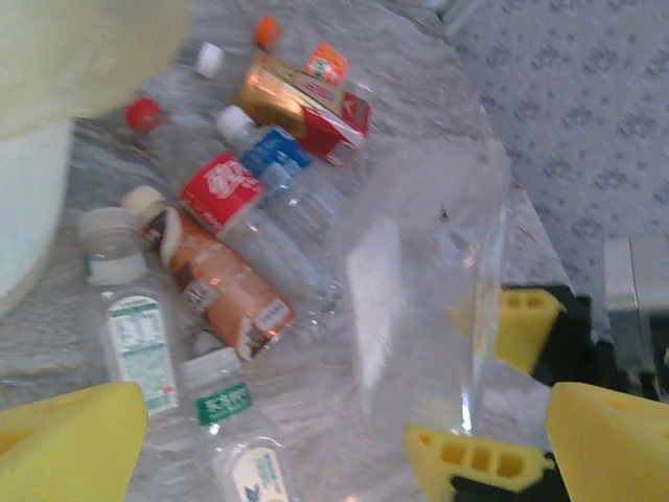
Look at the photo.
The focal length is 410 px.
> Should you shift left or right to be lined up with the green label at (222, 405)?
left
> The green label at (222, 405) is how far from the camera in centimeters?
~29.1 centimetres
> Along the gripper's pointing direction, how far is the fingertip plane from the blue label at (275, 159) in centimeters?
~30.0 centimetres
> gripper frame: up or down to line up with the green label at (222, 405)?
down
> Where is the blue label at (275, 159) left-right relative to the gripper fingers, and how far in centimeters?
left 6.3 centimetres
